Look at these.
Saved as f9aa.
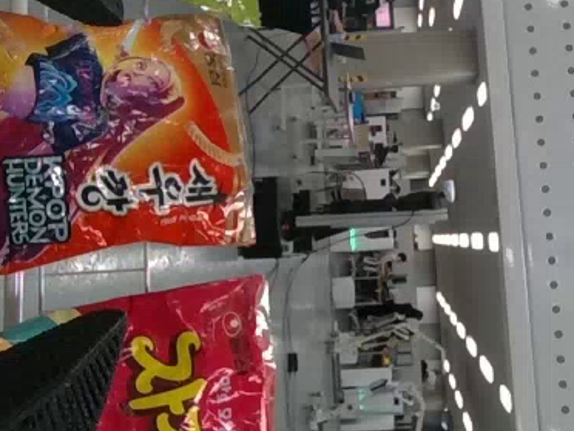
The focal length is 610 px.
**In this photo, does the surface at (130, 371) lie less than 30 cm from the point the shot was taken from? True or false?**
false

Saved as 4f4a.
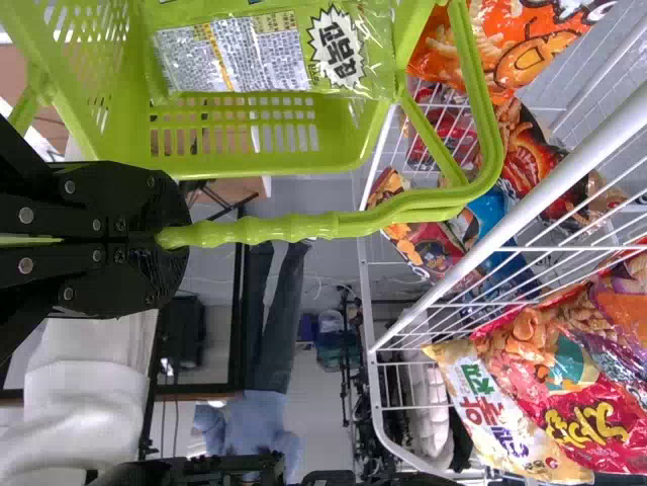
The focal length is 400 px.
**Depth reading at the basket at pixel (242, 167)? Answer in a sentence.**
From the lens, the basket at pixel (242, 167) is about 36.9 cm away.

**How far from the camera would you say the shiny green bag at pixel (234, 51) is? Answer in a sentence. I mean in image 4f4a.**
Relative to the camera, the shiny green bag at pixel (234, 51) sits at a depth of 30.4 cm.

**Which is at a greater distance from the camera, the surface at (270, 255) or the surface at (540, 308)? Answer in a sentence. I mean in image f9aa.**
Of the surface at (270, 255) and the surface at (540, 308), the one with the larger depth is the surface at (270, 255).

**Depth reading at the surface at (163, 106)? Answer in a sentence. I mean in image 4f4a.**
The camera's distance to the surface at (163, 106) comes out to 36.7 cm.

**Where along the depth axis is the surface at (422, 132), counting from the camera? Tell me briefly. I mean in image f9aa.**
The camera depth at the surface at (422, 132) is 594.6 cm.

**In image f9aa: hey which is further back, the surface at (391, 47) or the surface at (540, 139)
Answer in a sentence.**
Of the surface at (391, 47) and the surface at (540, 139), the camera is farther from the surface at (391, 47).

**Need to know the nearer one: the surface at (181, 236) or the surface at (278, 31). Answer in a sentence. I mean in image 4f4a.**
Between the surface at (181, 236) and the surface at (278, 31), the one closer to the camera is the surface at (181, 236).

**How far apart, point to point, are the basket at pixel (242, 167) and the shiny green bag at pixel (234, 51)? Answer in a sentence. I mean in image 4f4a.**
The distance separating the basket at pixel (242, 167) and the shiny green bag at pixel (234, 51) is roughly 10.2 cm.

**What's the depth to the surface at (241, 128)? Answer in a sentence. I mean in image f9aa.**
The camera's distance to the surface at (241, 128) comes out to 44.0 cm.

